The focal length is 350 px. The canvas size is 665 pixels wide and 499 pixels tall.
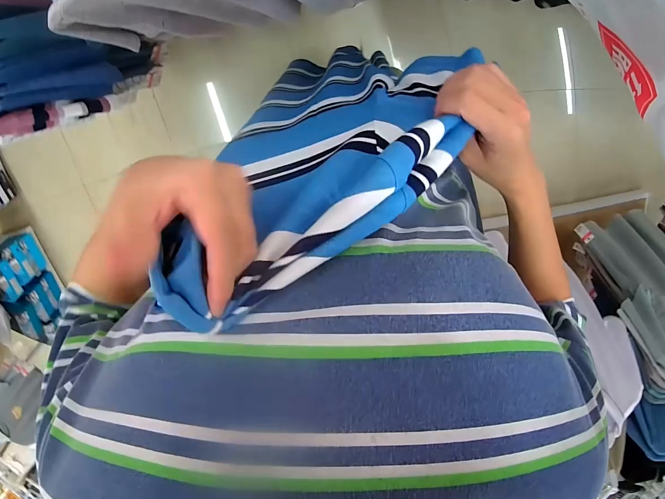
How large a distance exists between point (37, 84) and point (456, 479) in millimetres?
658

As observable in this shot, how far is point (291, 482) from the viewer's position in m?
0.138

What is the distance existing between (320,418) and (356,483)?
39mm

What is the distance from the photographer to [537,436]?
0.155m

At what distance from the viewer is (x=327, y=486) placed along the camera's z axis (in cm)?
13.7

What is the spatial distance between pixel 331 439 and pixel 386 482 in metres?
0.035

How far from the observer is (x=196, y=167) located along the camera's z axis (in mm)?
187

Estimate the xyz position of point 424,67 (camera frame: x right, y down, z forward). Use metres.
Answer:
(0.114, -0.200, 0.349)

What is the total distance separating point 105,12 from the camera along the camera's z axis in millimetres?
259

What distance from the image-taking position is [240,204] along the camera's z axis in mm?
204

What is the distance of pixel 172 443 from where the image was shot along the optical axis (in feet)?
0.491

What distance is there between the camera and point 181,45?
98.2cm

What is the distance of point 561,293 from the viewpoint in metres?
0.337

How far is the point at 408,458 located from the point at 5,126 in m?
0.609

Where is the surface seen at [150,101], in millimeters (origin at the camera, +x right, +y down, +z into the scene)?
(-775, -660, 1282)

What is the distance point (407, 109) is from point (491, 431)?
26.8 centimetres

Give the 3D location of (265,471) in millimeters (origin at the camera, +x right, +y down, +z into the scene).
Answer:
(-26, 106, 141)
